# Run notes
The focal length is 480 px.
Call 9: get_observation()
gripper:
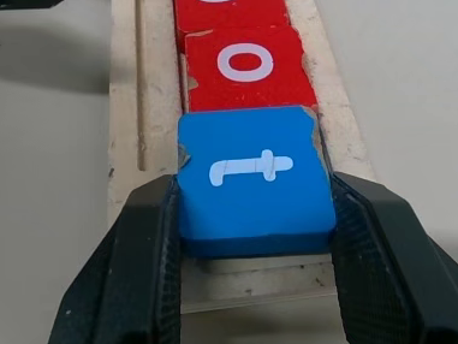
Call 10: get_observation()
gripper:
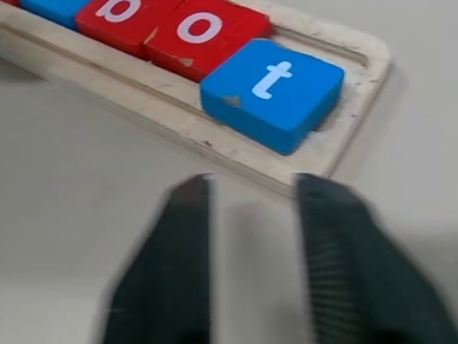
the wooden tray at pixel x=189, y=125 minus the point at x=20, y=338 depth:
2.3 cm
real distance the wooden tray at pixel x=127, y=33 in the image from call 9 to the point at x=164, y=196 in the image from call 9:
6.4 cm
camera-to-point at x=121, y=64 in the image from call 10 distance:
14.8 cm
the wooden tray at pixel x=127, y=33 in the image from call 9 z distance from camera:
12.9 cm
